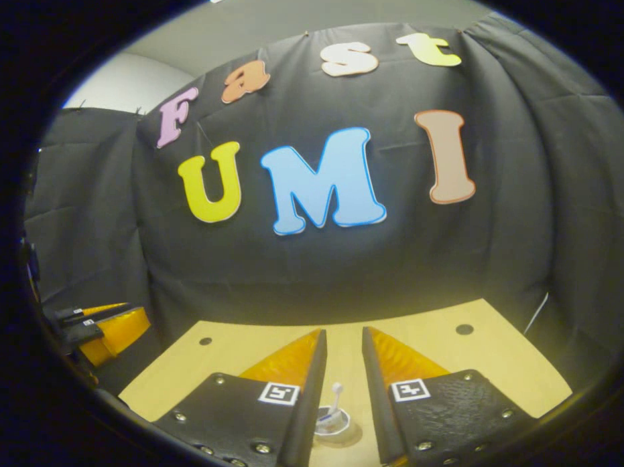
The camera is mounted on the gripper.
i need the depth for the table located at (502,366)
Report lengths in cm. 25.5 centimetres
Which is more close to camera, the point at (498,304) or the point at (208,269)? the point at (498,304)
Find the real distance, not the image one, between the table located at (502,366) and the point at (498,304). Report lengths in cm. 36.4 centimetres
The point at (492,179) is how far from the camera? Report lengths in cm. 47.1 centimetres
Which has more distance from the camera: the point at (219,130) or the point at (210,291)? the point at (210,291)
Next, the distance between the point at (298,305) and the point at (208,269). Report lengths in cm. 41.2 centimetres
